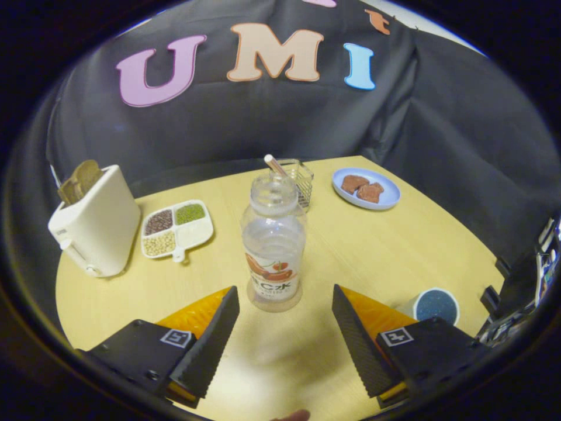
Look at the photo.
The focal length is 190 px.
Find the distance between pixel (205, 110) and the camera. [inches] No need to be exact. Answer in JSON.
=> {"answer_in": 18}
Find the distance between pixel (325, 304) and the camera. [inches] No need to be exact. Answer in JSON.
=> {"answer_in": 8}
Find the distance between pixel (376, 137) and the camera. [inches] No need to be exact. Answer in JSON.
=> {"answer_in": 30}
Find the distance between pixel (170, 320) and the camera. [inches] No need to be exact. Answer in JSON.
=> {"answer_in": 3}
